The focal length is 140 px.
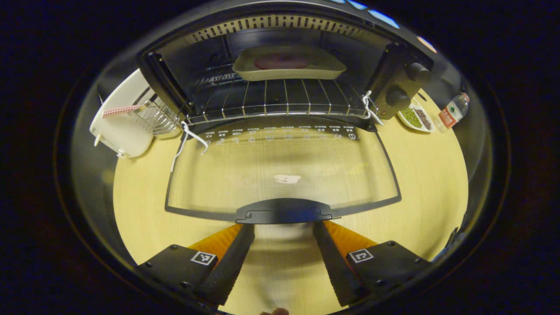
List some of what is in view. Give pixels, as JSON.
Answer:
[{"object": "wire basket", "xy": [159, 120]}, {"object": "white toaster", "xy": [120, 122]}, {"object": "black electric oven", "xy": [393, 74]}, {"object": "water bottle", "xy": [453, 111]}, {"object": "wire rack", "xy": [275, 103]}, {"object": "dark round food", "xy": [281, 62]}]

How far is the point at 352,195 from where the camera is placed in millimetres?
160

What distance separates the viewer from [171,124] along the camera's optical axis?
185 millimetres

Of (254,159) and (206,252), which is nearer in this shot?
(206,252)

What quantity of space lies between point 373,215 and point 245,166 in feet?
0.631

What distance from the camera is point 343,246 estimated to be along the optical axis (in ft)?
0.256

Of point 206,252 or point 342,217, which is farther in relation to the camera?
point 342,217

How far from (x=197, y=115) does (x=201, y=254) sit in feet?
0.627

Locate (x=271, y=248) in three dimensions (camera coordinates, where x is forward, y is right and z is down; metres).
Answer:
(0.138, -0.010, 0.120)

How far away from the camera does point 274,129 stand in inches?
7.99

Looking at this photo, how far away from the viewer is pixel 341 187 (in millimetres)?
166

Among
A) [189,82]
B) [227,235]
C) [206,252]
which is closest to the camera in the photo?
[206,252]

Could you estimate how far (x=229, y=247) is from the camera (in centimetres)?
8.4

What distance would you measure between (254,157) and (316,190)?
0.308 feet

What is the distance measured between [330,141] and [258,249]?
19.1 cm

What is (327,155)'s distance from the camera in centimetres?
18.4

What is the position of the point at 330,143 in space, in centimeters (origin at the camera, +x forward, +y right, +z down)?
(19.2, 7.3, -2.9)

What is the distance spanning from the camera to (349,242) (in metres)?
0.083
